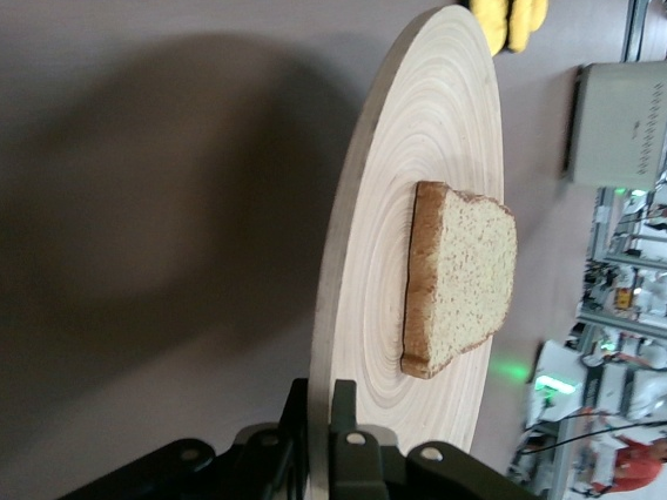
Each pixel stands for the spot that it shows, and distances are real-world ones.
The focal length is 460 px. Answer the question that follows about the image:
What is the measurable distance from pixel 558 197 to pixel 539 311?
25.5 centimetres

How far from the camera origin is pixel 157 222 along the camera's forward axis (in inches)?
7.91

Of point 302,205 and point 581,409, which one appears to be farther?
point 581,409

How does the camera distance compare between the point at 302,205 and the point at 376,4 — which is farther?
the point at 376,4

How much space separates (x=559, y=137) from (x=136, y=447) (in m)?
0.883

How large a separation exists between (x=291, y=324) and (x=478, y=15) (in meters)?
0.319

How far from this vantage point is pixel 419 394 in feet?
0.926

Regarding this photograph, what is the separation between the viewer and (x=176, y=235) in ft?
0.689

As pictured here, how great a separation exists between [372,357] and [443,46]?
0.520 ft

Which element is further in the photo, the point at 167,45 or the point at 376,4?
the point at 376,4

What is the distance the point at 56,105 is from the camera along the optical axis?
0.162 metres

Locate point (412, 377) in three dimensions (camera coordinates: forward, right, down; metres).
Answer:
(0.274, 0.048, 0.077)

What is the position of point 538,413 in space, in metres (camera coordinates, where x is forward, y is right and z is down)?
(1.062, 0.490, 0.392)

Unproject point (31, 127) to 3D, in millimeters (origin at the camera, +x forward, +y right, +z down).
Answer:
(157, -102, -42)

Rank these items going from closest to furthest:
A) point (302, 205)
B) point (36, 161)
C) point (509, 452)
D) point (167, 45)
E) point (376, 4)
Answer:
point (36, 161)
point (167, 45)
point (302, 205)
point (376, 4)
point (509, 452)

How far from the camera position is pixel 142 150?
0.190m

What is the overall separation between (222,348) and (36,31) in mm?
159

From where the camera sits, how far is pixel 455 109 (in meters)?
0.261

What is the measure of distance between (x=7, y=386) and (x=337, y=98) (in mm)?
223

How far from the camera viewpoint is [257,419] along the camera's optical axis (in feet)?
0.915

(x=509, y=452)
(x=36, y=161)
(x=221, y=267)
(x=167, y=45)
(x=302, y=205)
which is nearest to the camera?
(x=36, y=161)

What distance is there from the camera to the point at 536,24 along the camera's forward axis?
53.7 centimetres

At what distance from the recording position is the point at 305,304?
0.976ft
